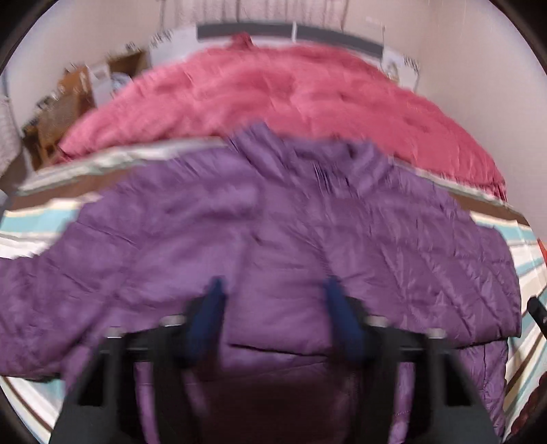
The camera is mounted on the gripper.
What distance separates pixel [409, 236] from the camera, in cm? 15.3
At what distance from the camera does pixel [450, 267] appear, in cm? 13.4
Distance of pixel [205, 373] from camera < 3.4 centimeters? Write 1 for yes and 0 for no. 0
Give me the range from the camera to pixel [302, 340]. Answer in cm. 9.8
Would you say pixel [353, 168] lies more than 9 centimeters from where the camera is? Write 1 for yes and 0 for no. 1
